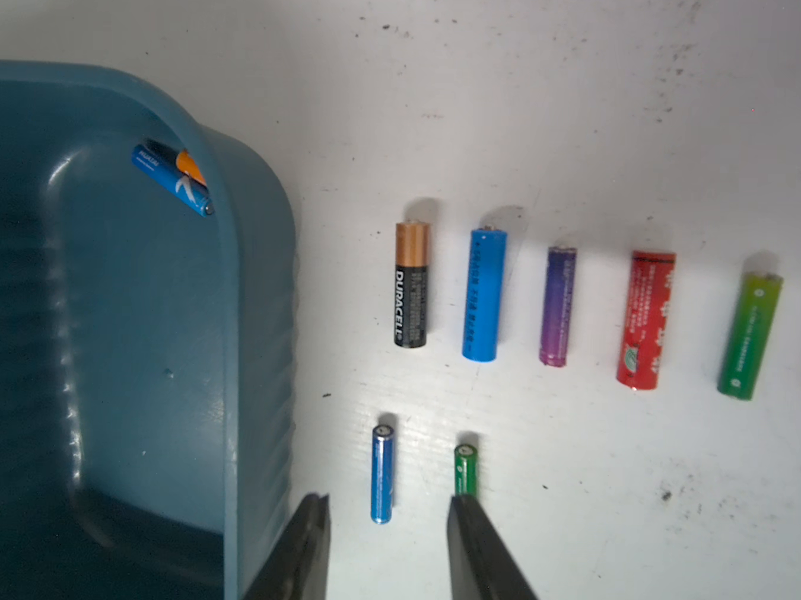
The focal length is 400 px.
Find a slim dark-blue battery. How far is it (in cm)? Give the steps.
Location: (381, 473)
Opposite edges: (381, 523), (383, 424)
Size in pixels = √((383 − 381)² + (523 − 424)²) = 99 px
Real size ≈ 4.5 cm
Distance = focal length × real size / size in pixels = 400 × 4.5 / 99 = 18.2 cm
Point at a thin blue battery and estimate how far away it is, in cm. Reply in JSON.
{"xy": [172, 179], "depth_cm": 17.6}
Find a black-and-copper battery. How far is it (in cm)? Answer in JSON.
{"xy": [412, 283], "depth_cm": 16.0}
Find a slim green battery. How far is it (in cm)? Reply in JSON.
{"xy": [465, 468], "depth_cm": 17.4}
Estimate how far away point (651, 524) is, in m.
0.167
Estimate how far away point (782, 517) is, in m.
0.155
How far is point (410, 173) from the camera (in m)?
0.163
